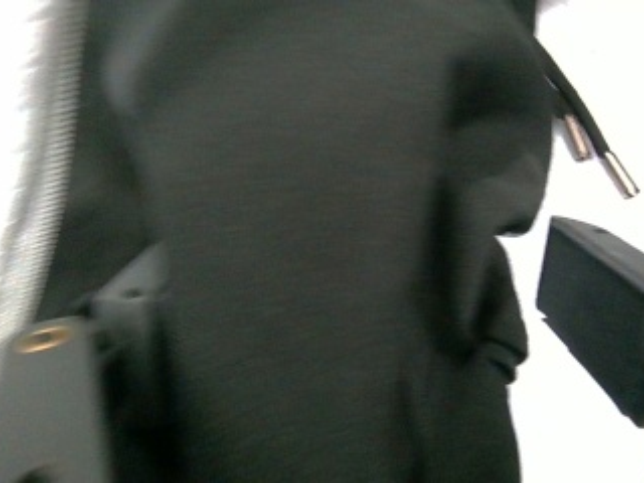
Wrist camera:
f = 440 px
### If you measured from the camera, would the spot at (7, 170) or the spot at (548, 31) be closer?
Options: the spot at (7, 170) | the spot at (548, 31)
the spot at (7, 170)

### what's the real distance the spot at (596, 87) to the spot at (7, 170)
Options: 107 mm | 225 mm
225 mm

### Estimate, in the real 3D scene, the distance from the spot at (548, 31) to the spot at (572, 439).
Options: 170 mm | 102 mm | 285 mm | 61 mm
170 mm

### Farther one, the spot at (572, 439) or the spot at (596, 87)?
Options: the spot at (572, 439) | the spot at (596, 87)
the spot at (596, 87)

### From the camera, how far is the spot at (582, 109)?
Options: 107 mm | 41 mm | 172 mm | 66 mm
172 mm

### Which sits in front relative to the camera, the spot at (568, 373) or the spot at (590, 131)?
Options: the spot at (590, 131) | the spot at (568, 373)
the spot at (568, 373)

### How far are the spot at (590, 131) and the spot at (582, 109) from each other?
11 mm

